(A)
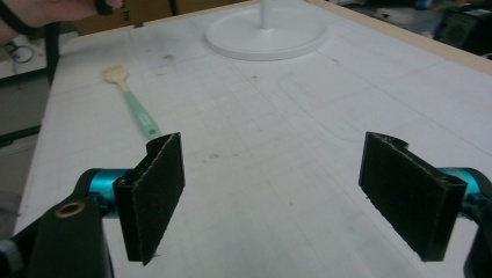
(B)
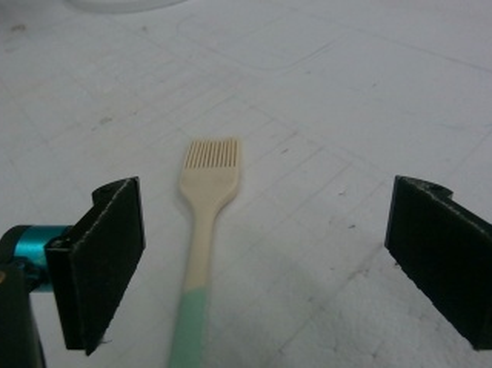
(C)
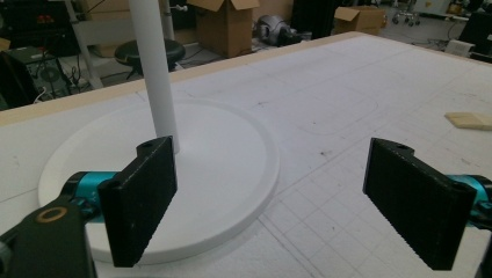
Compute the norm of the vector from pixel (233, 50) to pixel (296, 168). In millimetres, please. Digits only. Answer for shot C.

2289

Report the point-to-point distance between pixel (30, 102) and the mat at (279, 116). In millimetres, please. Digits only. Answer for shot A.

1937

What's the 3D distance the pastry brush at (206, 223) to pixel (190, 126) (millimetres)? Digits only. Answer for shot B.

81

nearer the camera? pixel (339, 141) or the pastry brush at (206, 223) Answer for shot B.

pastry brush at (206, 223)

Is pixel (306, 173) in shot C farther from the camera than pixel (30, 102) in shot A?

No.

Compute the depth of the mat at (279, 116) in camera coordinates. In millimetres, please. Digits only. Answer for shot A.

271

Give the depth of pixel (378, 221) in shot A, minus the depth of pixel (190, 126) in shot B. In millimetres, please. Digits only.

-40

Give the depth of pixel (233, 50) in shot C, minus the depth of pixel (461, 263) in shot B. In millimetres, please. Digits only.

2279

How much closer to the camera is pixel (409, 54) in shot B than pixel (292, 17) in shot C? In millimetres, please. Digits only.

2899

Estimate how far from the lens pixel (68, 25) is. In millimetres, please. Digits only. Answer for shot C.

2211

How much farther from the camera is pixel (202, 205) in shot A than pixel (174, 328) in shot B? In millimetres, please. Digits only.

64

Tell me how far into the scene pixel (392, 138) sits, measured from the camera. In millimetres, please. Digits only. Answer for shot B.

195

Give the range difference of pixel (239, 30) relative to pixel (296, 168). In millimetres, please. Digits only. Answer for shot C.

2039

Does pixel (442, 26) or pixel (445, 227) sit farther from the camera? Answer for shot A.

pixel (442, 26)

